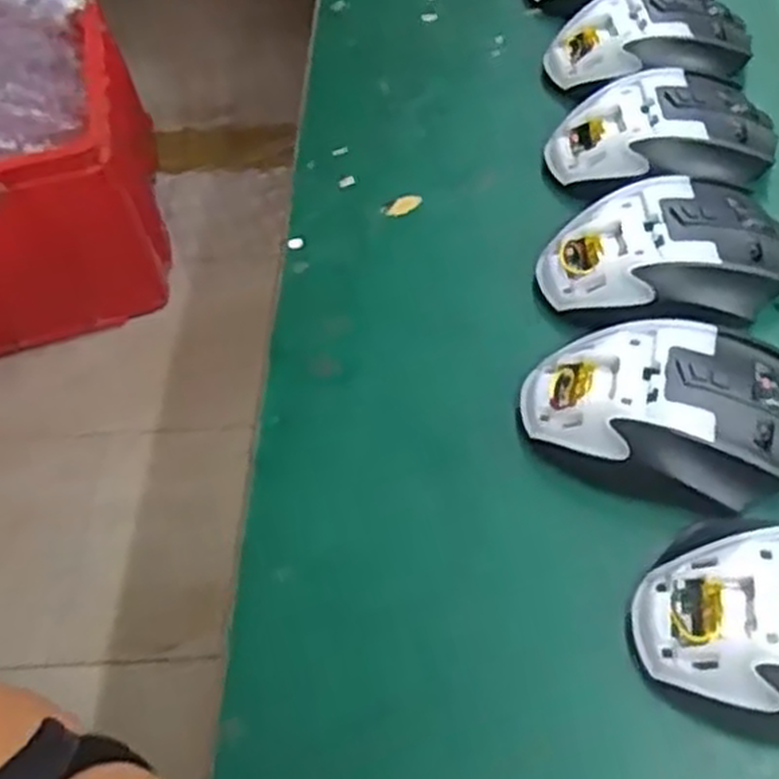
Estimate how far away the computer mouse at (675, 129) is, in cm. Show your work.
Endpoints: (544, 147), (777, 147)
True span: about 12.1 cm
Span in pixels = 777 - 544 = 233 px
Focal length: about 910 px
Distance = focal length * true span / span in pixels = 910 * 12.1 / 233 = 47.3 cm
